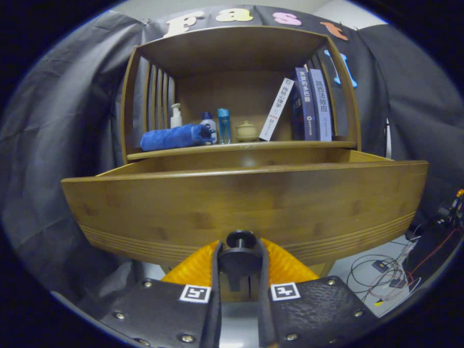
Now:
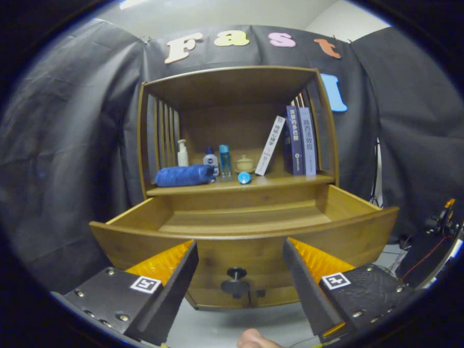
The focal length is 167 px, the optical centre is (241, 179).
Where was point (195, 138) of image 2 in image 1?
[192, 105]
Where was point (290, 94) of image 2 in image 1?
[298, 61]
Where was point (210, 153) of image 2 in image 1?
[208, 118]
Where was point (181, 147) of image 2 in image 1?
[174, 112]
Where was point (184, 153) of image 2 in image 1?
[177, 117]
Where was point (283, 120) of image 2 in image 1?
[292, 82]
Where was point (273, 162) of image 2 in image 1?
[279, 130]
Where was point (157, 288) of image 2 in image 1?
on the gripper
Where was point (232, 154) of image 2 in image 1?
[232, 120]
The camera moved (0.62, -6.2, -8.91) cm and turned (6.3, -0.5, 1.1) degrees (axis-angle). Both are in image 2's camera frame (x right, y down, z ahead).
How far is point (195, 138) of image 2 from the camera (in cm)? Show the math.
Same point in image 1: (192, 105)
Lens distortion: too large to triangulate
Depth ≈ 73.7 cm
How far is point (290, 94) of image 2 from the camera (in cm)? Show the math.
Same point in image 1: (298, 61)
Lens distortion: too large to triangulate
Depth ≈ 58.6 cm
